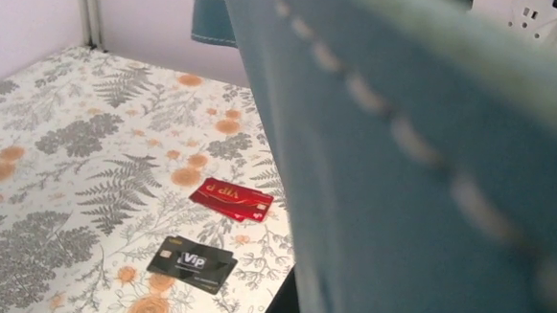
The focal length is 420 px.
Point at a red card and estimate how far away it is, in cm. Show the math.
Location: (239, 201)
Opposite edges: (197, 188), (266, 211)
Apparent size = sqrt((266 - 197)^2 + (211 - 188)^2) = 73 px
True size: about 10.5 cm
Depth = focal length * true size / apparent size = 420 * 10.5 / 73 = 60.4 cm
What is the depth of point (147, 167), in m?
0.604
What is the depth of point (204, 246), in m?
0.510
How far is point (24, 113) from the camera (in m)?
0.648
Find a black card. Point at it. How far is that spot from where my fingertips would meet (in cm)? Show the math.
Where the fingertips would meet: pixel (337, 287), depth: about 9.5 cm
Black card: pixel (188, 260), depth: about 48.8 cm
Ahead = object depth - fingertip depth = 48.8 - 9.5 = 39.3 cm
Right of the fingertips: about -16.9 cm
Down from the fingertips: about 11.1 cm
Straight-line distance = sqrt(ahead^2 + right^2 + down^2) = sqrt(39.3^2 + (-16.9)^2 + 11.1^2) = 44.2 cm
